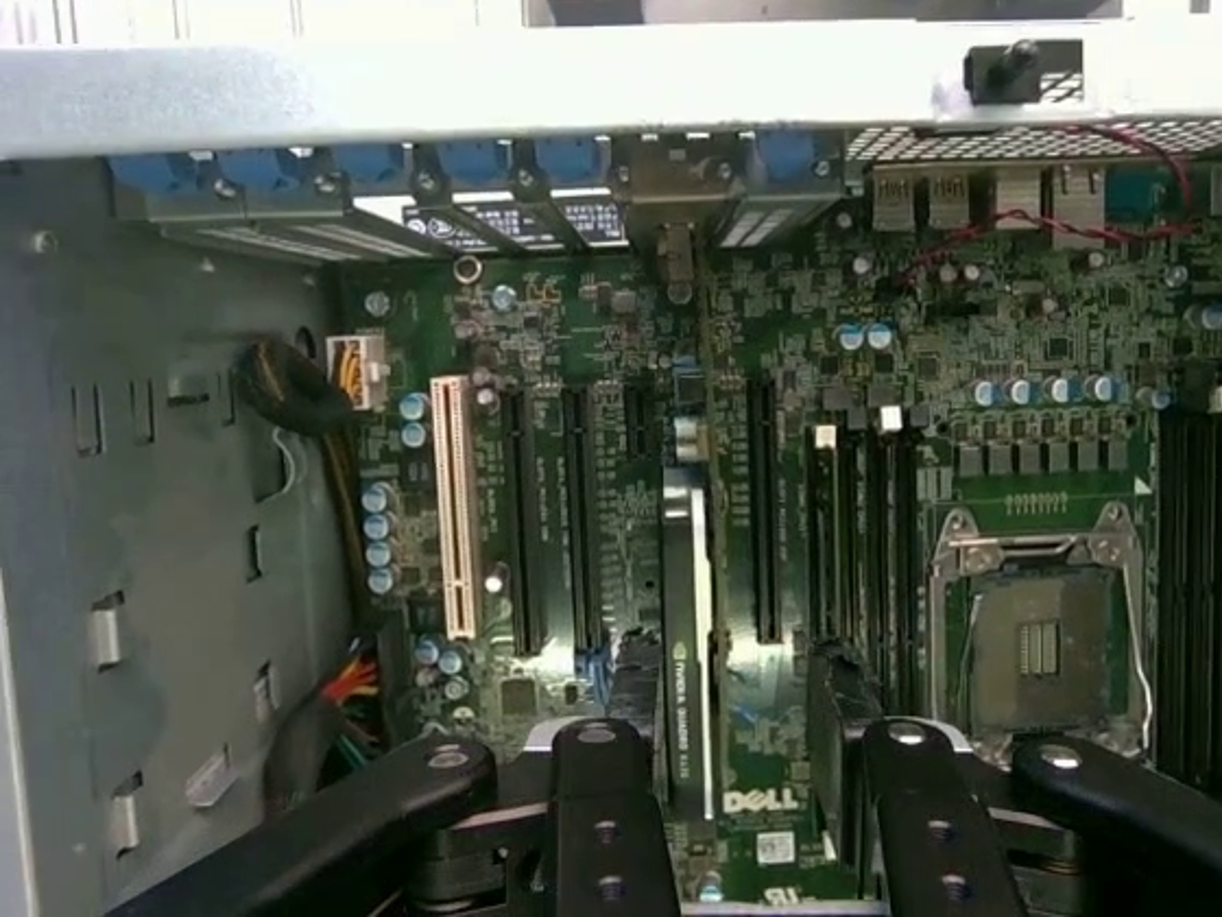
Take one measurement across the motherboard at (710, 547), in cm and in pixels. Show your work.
Real span ≈ 27.3 cm
Endpoints: (369, 578), (1162, 507)
Span in the image = √((1162 - 369)² + (578 - 507)²) = 796 px
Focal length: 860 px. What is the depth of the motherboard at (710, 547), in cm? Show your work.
Depth = focal length · real span / span in the image = 860 · 27.3 / 796 = 29.5 cm
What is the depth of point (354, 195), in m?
0.179
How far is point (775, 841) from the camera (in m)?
0.304
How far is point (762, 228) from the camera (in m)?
0.225
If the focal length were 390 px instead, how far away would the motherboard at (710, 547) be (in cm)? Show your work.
Depth = focal length · real span / span in the image = 390 · 27.3 / 796 = 13.4 cm
